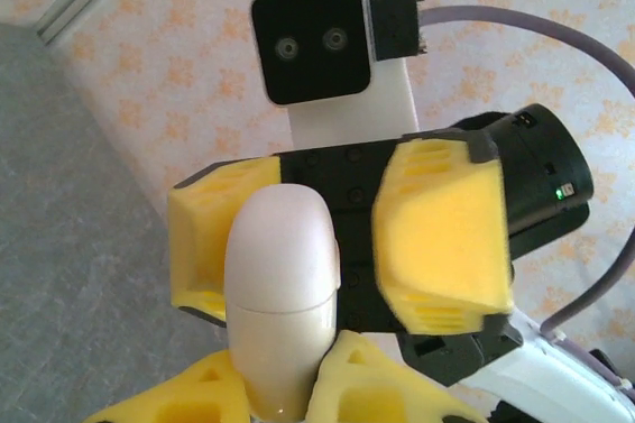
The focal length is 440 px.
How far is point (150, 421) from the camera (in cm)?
6.6
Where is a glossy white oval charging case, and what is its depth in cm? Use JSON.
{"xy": [281, 292], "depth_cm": 7.5}
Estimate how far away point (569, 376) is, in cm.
30.4
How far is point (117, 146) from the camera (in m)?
0.786
